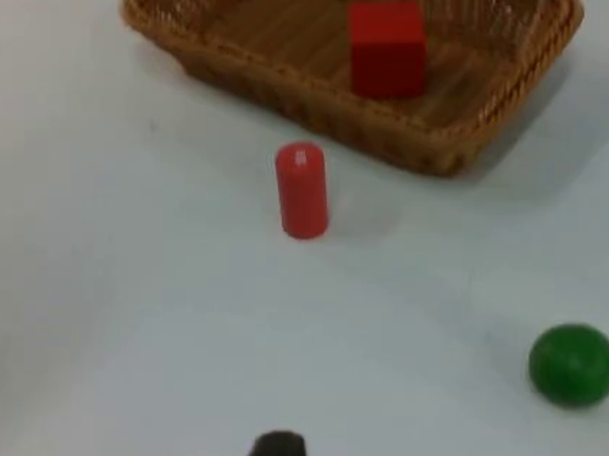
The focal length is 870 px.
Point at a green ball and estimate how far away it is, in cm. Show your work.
Pixel: (572, 364)
Endpoints: (574, 324), (574, 407)
Size in pixels = 407 - 324 = 83 px
True size ≈ 4.2 cm
Depth = focal length × true size / size in pixels = 870 × 4.2 / 83 = 44.0 cm
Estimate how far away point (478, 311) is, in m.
0.51
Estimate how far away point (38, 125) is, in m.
0.62
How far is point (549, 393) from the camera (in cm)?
44.8
